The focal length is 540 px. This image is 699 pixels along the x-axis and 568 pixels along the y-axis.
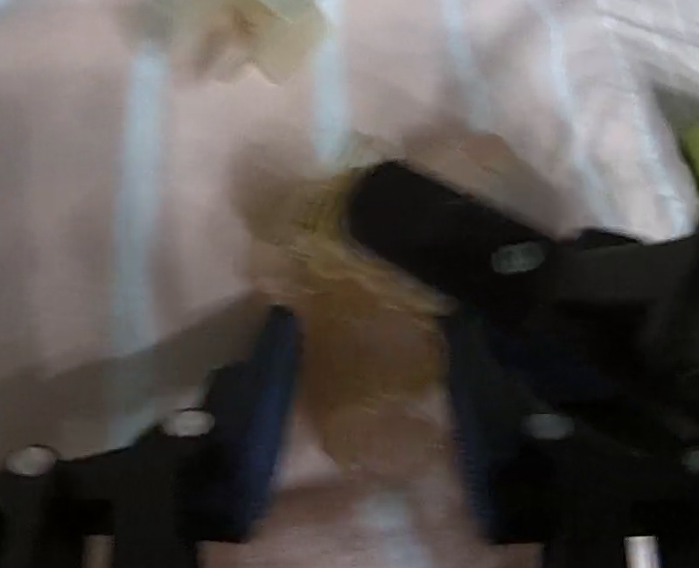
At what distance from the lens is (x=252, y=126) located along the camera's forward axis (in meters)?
0.149

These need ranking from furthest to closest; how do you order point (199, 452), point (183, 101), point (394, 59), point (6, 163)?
point (394, 59)
point (183, 101)
point (6, 163)
point (199, 452)

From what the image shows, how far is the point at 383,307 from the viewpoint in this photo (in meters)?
0.127

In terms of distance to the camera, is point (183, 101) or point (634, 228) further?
point (634, 228)

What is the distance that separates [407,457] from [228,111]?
10.7 centimetres

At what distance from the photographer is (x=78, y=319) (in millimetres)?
116

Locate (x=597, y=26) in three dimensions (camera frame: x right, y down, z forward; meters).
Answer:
(0.136, -0.137, 0.247)

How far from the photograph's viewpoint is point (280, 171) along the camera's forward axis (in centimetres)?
14.9

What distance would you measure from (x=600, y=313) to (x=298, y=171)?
0.325 ft

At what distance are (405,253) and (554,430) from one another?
0.043 m

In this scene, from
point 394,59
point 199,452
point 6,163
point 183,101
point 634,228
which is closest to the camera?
point 199,452

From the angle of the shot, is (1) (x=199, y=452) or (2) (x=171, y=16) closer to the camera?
(1) (x=199, y=452)

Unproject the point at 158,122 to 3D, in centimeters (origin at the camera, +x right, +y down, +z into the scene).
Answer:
(-5.3, -4.3, 13.6)

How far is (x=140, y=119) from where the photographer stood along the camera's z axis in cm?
13.4

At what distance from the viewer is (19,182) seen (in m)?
0.116

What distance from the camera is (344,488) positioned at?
0.421ft

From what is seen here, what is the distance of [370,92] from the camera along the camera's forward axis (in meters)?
0.170

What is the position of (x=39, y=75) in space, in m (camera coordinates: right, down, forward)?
(-0.087, -0.053, 0.123)

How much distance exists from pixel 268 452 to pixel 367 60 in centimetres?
13.8

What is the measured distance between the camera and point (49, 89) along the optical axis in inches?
4.87

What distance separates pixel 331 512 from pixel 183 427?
0.053 m

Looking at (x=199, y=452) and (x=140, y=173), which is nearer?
(x=199, y=452)

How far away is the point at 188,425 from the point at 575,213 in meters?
0.165
